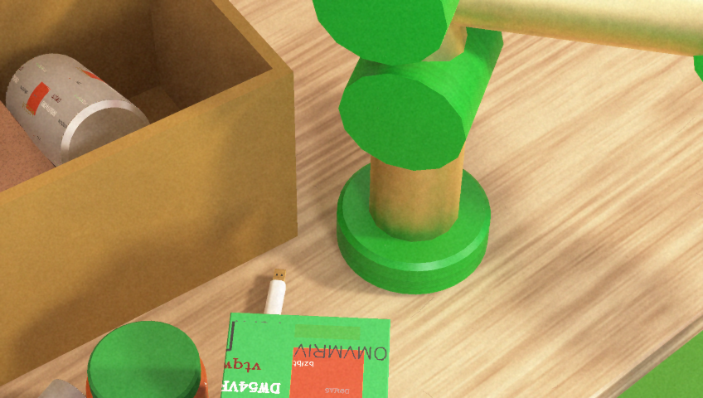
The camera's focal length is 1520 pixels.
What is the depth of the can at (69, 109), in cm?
104.1
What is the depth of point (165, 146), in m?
0.967
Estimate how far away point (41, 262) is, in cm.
97.1
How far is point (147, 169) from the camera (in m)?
0.971
